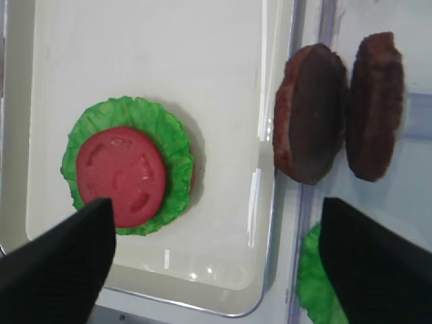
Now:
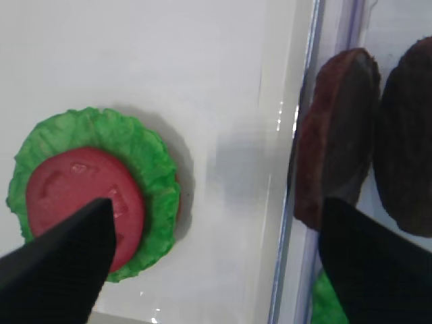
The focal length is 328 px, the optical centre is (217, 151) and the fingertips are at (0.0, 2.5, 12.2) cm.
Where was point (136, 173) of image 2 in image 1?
[160, 147]
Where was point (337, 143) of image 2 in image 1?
[302, 109]
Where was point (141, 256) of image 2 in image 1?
[163, 213]
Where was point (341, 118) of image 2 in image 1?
[304, 91]
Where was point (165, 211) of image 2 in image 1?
[182, 176]
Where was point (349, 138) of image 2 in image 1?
[315, 108]
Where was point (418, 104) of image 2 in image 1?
[364, 82]
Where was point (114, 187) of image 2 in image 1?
[143, 156]
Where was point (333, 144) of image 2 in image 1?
[298, 109]
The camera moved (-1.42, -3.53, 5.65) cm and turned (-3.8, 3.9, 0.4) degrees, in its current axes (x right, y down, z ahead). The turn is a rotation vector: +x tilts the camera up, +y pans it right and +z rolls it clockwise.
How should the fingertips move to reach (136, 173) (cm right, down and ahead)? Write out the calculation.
In image 1: (160, 147)
Lens distortion: small
Without the rotation = (160, 147) rotated by (3.8, -3.9, -0.4) degrees = (136, 125)
Parallax in y = 125 − 173 = -48 px
Pixels from centre = 125 − 151 = -26 px
Depth = (focal length × move down − pixels from centre × move ahead) ÷ parallax = (328 × (-3.53) − (-26) × 5.65) ÷ (-48) = (-1157.84 − (-146.9)) ÷ (-48) = -1010.94 ÷ (-48) = 21.1 cm
Right of the camera = (x − centre x) × depth ÷ focal length = (136 − 217) × 21.1 ÷ 328 = -5.2 cm
Down from the camera = (y − centre y) × depth ÷ focal length = (173 − 151) × 21.1 ÷ 328 = 1.4 cm
From the fingertips = (right, down, depth) − fingertips = (-5.2, 1.4, 21.1) − (0.0, 2.5, 12.2) = (-5.2, -1.1, 8.9) cm
Between the fingers? no
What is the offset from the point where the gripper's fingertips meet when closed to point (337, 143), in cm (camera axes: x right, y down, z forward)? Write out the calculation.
In image 1: (302, 109)
Lens distortion: small
Without the rotation = (302, 109) rotated by (3.8, -3.9, -0.4) degrees = (279, 87)
Parallax in x = 279 − 337 = -58 px
Pixels from centre = 279 − 217 = 62 px
Depth = (focal length × move right − pixels from centre × move ahead) ÷ parallax = (328 × (-1.42) − 62 × 5.65) ÷ (-58) = (-465.76 − 350.3) ÷ (-58) = -816.06 ÷ (-58) = 14.1 cm
Right of the camera = (x − centre x) × depth ÷ focal length = (337 − 217) × 14.1 ÷ 328 = 5.2 cm
Down from the camera = (y − centre y) × depth ÷ focal length = (143 − 151) × 14.1 ÷ 328 = -0.3 cm
From the fingertips = (right, down, depth) − fingertips = (5.2, -0.3, 14.1) − (0.0, 2.5, 12.2) = (5.2, -2.8, 1.9) cm
Between the fingers? no
